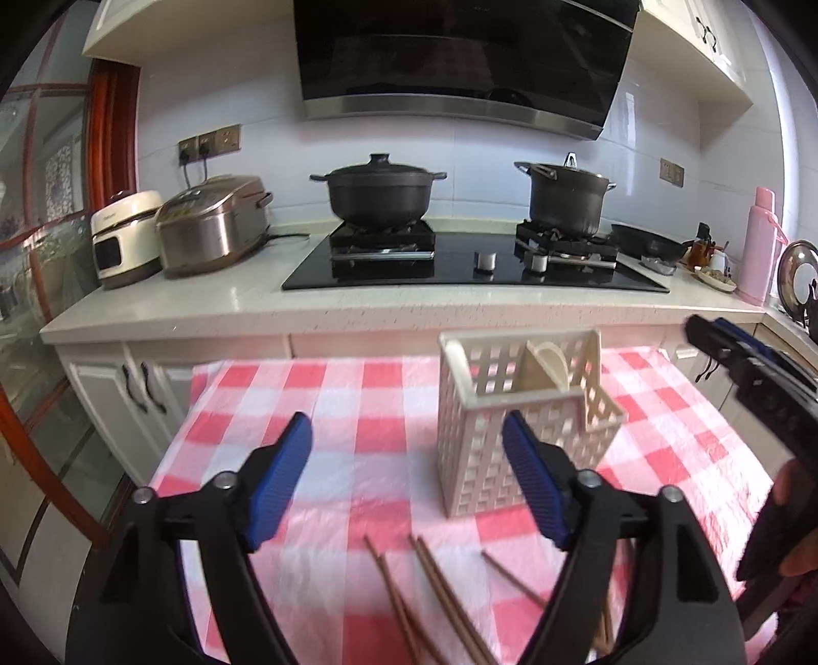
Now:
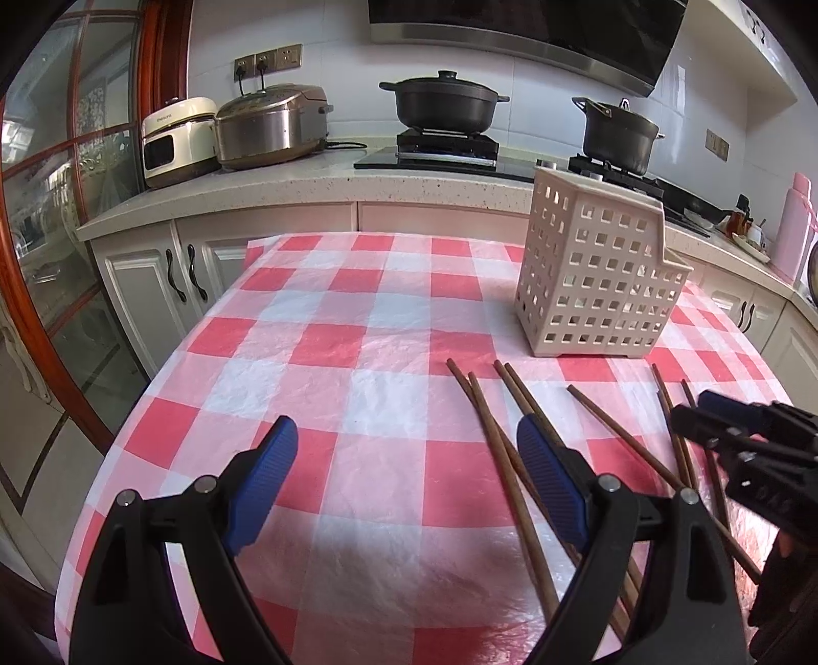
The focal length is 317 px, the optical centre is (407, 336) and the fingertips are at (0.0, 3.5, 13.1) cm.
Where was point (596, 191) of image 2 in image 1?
[490, 405]
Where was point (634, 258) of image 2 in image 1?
[548, 438]
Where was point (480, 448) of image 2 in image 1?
[390, 624]
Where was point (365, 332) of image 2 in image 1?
[292, 504]
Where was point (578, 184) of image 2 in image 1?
[468, 403]
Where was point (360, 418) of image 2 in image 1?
[290, 594]
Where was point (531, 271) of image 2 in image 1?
[443, 442]
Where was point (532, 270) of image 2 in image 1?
[444, 441]
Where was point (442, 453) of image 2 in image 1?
[358, 627]
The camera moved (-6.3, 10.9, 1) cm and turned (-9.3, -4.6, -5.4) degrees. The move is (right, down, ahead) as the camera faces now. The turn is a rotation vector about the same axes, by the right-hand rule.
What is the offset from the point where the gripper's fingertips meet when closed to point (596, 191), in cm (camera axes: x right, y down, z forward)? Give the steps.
Same point in image 1: (490, 405)
Lens distortion: too large to triangulate
Estimated depth ≈ 16.2 cm
Right of the camera ≈ 12.2 cm
Down from the camera ≈ -9.4 cm
Offset = (right, down, depth) − fingertips = (12.2, -9.4, 16.2) − (0.0, 3.5, 13.1) = (12.2, -12.9, 3.1) cm
Between the fingers? no
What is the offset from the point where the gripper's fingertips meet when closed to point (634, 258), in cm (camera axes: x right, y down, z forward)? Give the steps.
Same point in image 1: (548, 438)
Lens distortion: too large to triangulate
Estimated depth ≈ 19.0 cm
Right of the camera ≈ 17.2 cm
Down from the camera ≈ -6.0 cm
Offset = (right, down, depth) − fingertips = (17.2, -6.0, 19.0) − (0.0, 3.5, 13.1) = (17.2, -9.5, 5.9) cm
Between the fingers? no
